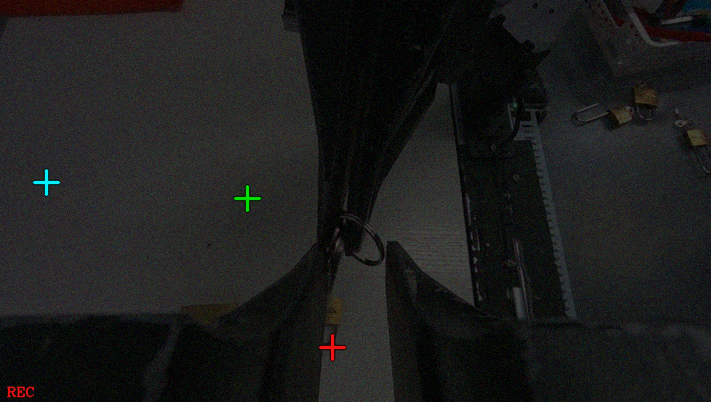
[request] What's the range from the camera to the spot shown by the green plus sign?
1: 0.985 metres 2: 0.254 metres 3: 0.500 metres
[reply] 3
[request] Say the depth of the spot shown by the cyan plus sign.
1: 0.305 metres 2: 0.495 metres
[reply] 2
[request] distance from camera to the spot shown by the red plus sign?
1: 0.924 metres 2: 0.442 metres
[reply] 2
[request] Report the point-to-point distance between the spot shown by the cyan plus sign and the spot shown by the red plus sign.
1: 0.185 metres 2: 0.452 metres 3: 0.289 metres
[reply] 2
